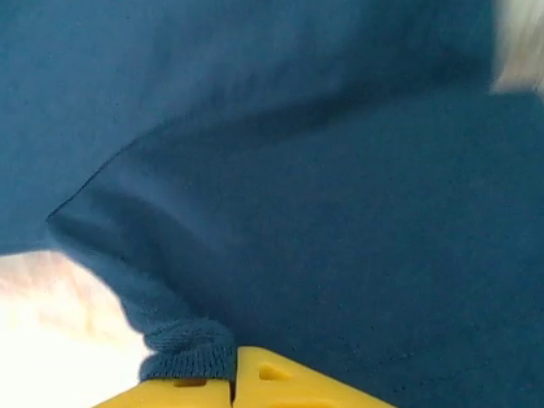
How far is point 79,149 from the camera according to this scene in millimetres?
247

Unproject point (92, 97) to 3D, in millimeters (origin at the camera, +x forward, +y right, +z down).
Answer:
(249, -92, -54)

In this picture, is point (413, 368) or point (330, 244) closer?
point (413, 368)

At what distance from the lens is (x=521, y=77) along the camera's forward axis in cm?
23.5

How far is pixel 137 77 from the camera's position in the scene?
0.808 ft

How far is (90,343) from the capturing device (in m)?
0.254

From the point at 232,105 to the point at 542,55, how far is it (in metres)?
0.141

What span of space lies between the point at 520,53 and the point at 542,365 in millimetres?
143

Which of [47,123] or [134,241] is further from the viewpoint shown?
[47,123]

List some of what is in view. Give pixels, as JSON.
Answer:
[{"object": "bunched hem", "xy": [188, 347]}]

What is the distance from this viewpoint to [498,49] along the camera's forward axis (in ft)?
0.778

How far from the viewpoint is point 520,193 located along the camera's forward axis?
19.1 centimetres

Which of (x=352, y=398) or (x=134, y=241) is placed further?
(x=134, y=241)

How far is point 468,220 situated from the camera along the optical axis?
187 mm

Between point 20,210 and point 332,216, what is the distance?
0.163m

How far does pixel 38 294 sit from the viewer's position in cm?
26.0

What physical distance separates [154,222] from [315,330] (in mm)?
78

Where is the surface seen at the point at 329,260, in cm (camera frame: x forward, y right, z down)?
(18.5, 2.0, 2.0)
